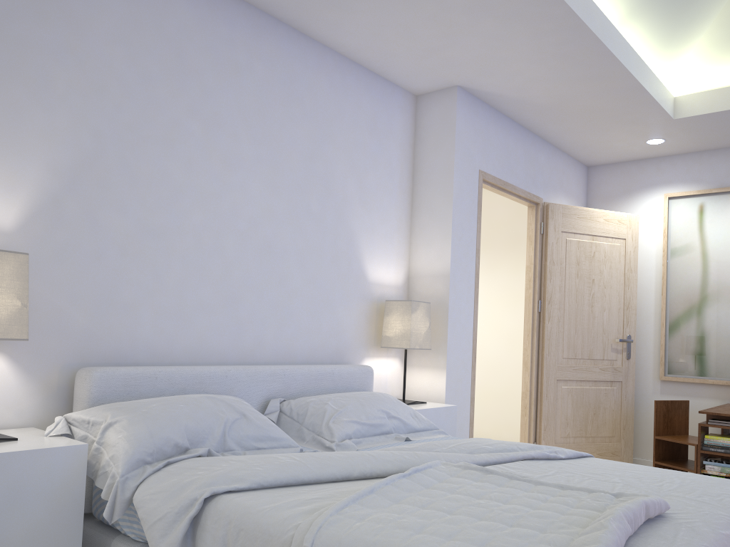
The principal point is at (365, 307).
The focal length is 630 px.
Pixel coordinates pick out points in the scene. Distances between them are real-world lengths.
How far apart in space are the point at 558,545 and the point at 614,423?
3794 millimetres

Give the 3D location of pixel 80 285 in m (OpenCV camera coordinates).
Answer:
(-1.06, -0.08, 2.35)

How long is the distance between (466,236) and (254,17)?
1.73 metres

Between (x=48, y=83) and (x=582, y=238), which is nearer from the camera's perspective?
(x=48, y=83)

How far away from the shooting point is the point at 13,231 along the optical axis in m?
2.17

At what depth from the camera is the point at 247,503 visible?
1.70m

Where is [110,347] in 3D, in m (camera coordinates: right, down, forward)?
(-0.98, 0.15, 2.44)

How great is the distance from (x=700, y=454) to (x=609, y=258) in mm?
1610

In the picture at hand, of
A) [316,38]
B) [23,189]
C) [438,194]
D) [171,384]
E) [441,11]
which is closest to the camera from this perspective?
[23,189]

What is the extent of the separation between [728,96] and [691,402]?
221cm

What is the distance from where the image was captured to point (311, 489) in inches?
72.8

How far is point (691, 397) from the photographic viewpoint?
15.6ft

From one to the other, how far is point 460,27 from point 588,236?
89.1 inches

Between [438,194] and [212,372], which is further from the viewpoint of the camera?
[438,194]

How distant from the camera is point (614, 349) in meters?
4.84

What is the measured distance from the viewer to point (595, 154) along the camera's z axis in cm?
503

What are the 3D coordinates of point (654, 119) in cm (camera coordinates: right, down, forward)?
(193, -125, 421)

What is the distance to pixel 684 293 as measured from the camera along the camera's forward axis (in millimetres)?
4842

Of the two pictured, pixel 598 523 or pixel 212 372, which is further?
pixel 212 372

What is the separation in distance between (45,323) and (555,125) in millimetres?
3543

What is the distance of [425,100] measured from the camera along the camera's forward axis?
3.94m

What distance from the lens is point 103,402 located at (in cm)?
224

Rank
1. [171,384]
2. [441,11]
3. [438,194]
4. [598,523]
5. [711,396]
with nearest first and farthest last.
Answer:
1. [598,523]
2. [171,384]
3. [441,11]
4. [438,194]
5. [711,396]
